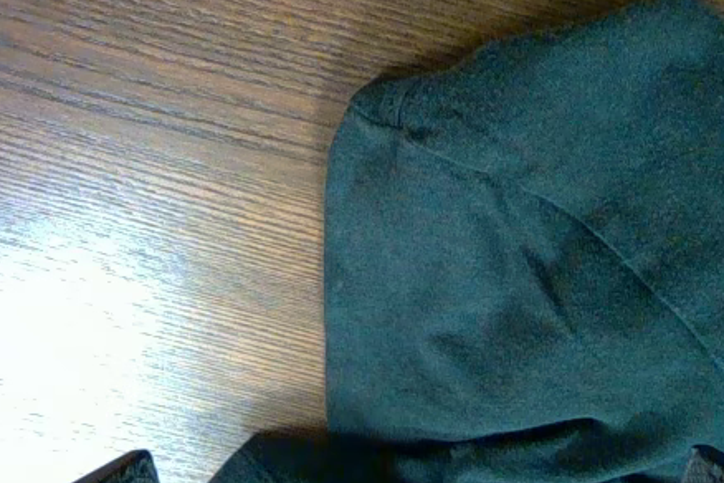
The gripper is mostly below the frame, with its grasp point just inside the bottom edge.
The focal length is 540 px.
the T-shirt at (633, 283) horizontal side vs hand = Right.
